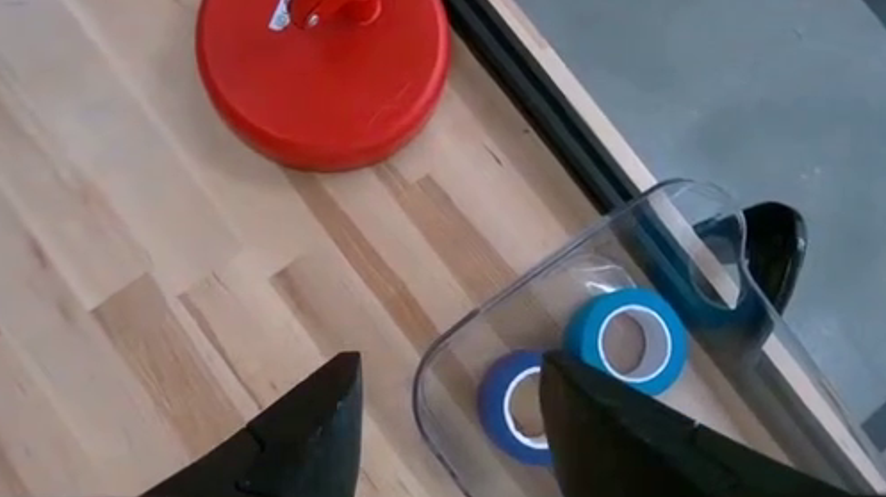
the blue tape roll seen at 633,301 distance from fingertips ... 0.241 m
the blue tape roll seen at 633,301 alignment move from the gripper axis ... 0.117 m to the right / 0.071 m down
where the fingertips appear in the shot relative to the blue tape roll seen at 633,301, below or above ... below
